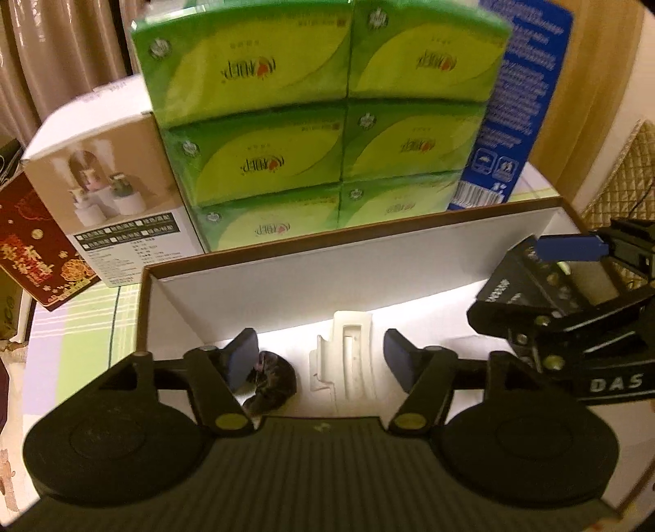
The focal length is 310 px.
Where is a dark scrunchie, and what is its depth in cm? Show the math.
Pixel: (272, 379)
Edge pixels: (254, 381), (295, 394)
Span in pixels = sqrt((295 - 254)^2 + (394 - 381)^2) = 43 px
Real span: about 3.0 cm
Depth = focal length * real span / span in pixels = 310 * 3.0 / 43 = 21.6 cm
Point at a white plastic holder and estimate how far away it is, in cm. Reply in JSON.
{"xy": [348, 360], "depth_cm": 23.1}
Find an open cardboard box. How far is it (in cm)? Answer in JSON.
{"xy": [287, 266], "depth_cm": 18.7}
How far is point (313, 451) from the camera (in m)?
0.051
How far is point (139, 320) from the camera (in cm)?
13.9
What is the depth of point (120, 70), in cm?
70.3
